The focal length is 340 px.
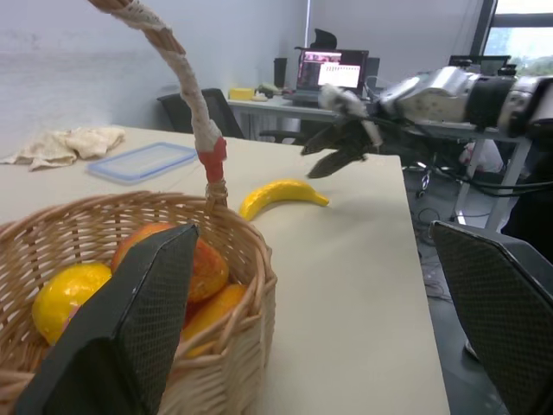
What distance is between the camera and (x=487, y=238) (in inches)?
3.05

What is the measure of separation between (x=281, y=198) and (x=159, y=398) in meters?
0.474

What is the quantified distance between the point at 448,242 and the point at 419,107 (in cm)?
38.4

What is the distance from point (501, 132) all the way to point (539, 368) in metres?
0.418

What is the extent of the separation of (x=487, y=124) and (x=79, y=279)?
0.457 meters

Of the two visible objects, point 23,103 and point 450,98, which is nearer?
point 450,98

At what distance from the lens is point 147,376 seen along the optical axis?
65mm

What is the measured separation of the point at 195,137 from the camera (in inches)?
10.01

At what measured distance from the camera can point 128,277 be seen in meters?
0.067

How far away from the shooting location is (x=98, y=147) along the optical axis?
0.771 metres

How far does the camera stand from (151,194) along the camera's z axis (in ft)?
1.000

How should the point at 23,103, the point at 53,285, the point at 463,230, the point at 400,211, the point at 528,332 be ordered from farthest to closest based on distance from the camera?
the point at 23,103 → the point at 400,211 → the point at 53,285 → the point at 463,230 → the point at 528,332

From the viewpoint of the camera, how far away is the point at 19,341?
0.248 metres

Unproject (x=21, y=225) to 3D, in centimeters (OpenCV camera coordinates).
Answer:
(-18.6, 1.2, 25.2)

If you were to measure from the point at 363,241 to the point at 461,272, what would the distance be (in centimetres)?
37.4

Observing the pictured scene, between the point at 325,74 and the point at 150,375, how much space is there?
1.888 metres

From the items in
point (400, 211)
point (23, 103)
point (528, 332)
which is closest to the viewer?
point (528, 332)

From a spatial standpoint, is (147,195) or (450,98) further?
(450,98)

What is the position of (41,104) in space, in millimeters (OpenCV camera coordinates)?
(-584, -267, 863)

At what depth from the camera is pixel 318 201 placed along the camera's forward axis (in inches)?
21.33

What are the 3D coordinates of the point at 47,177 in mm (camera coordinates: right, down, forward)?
(-435, -61, 660)

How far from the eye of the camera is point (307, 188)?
54.0 centimetres

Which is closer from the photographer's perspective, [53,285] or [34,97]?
[53,285]
